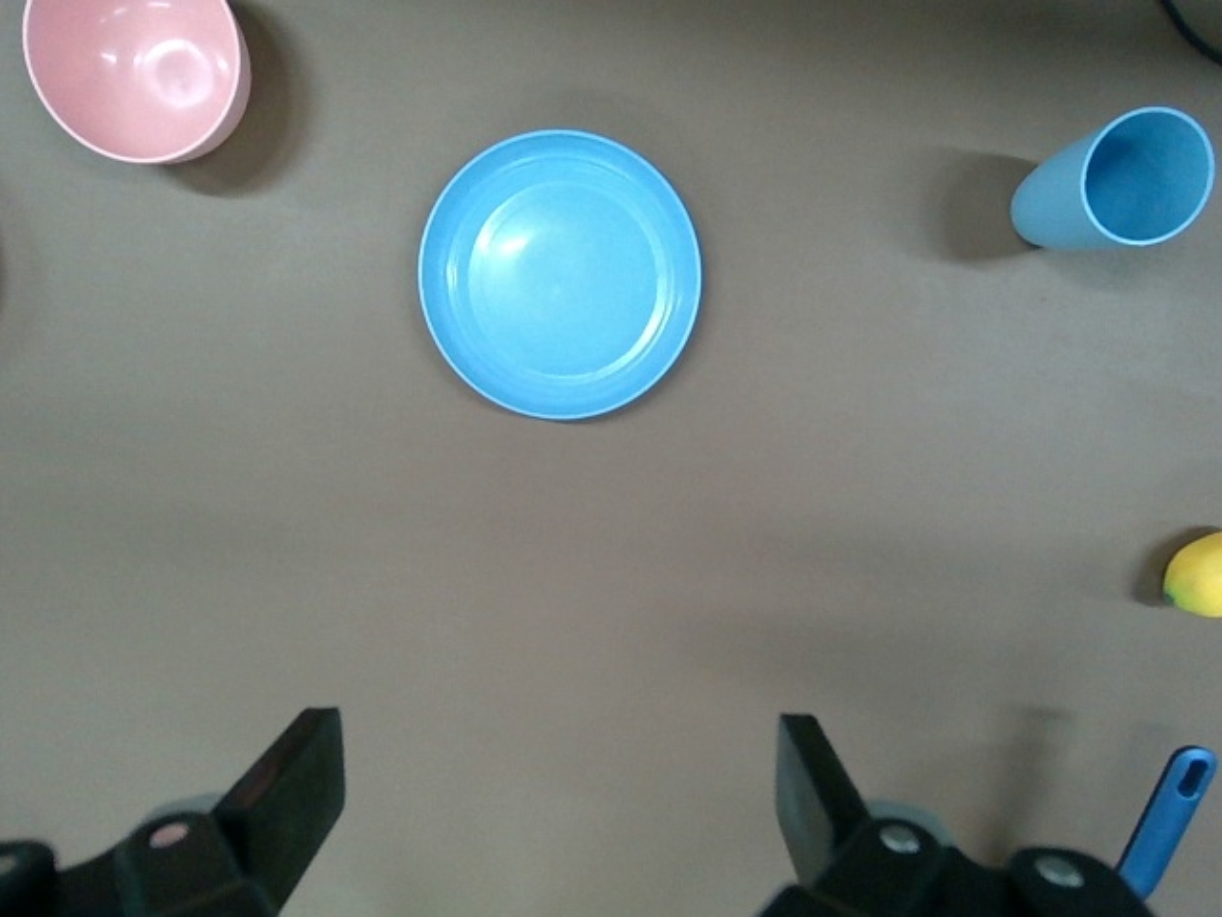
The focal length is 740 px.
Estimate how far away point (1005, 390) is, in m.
0.554
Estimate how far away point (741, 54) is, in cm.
51.8
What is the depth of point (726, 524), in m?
0.570
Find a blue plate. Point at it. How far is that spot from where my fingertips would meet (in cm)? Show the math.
Where the fingertips would meet: at (567, 730), depth ≈ 16.4 cm
Blue plate: at (560, 270), depth ≈ 53.5 cm
Ahead = object depth - fingertip depth = 53.5 - 16.4 = 37.1 cm
Right of the fingertips ≈ -2.9 cm
Down from the fingertips ≈ -19.8 cm
Straight-line distance = √(ahead² + right² + down²) = √(37.1² + (-2.9)² + (-19.8)²) = 42.2 cm
